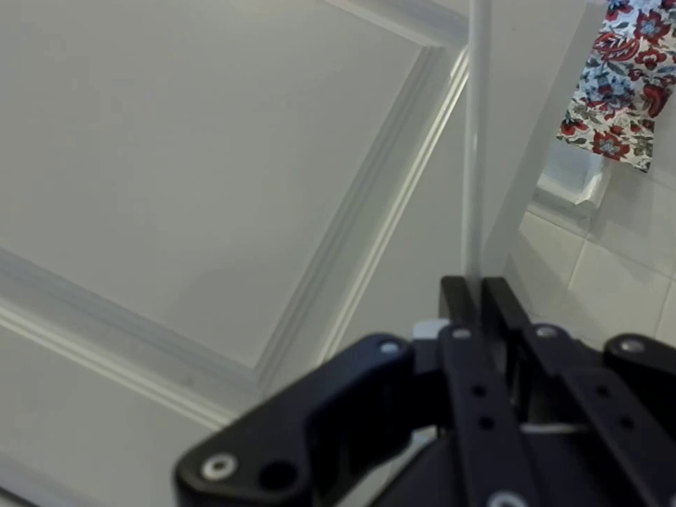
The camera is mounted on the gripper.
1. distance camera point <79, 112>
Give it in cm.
approx. 28.0 cm
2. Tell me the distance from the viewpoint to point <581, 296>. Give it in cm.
approx. 58.0 cm
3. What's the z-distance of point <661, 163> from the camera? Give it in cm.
approx. 62.4 cm
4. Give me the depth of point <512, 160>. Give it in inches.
approx. 10.9 in
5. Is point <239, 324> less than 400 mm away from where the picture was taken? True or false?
true
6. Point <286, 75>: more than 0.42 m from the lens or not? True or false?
false
